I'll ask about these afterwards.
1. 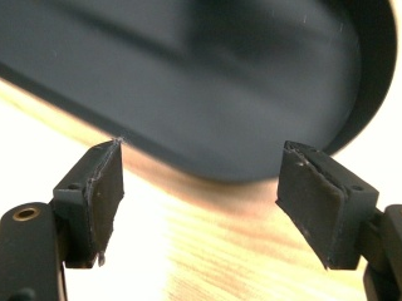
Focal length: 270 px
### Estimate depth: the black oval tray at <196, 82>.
Roughly 6.4 inches.

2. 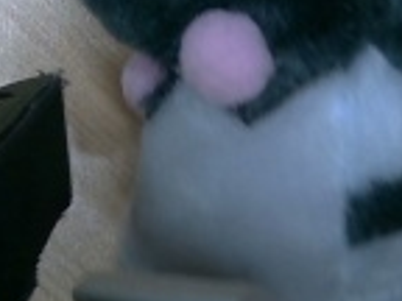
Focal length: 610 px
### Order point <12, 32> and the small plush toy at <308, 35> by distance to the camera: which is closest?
Looks like the small plush toy at <308, 35>.

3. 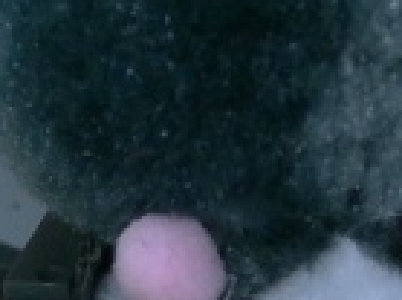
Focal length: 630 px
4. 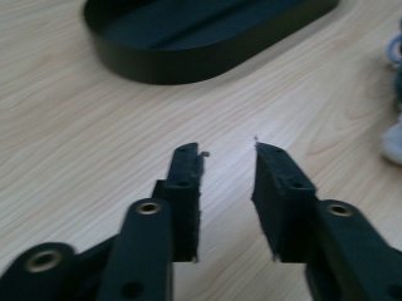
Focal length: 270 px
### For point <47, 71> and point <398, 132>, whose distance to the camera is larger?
Probably point <47, 71>.

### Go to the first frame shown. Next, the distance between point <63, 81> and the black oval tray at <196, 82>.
It's about 3.3 inches.

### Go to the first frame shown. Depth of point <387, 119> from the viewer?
Somewhere near 6.4 inches.

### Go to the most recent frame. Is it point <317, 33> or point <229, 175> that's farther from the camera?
Farther: point <317, 33>

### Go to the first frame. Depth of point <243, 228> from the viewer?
6.0 inches, roughly.

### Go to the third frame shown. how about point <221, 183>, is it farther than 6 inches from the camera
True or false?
False.

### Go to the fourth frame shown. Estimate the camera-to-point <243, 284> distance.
4.9 inches, roughly.

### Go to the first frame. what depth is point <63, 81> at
It's 6.5 inches away.

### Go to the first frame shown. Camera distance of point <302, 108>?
I'd estimate 6.3 inches.

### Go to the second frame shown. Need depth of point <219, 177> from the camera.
It's 2.4 inches away.

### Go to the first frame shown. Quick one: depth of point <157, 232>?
Around 5.9 inches.

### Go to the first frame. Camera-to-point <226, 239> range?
I'd estimate 5.9 inches.

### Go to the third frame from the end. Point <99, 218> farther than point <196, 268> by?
2.3 inches more distance.

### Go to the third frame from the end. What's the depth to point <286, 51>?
I'd say 2.3 inches.

